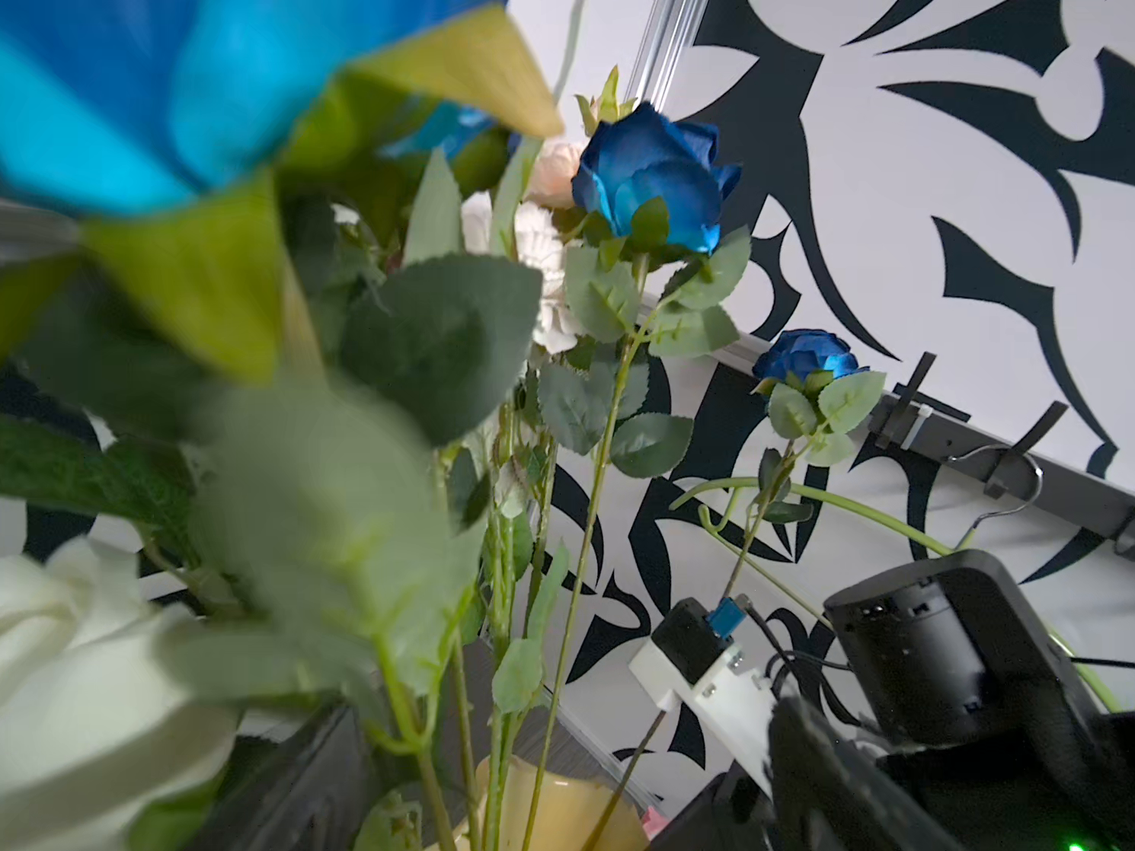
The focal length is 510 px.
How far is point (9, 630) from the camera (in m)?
0.089
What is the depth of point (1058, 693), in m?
0.182
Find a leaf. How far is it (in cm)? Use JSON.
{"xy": [650, 442], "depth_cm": 24.2}
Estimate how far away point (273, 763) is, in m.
0.075
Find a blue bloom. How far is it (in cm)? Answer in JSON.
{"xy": [807, 350], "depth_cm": 35.8}
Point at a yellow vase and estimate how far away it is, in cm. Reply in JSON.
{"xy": [573, 801], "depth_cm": 27.8}
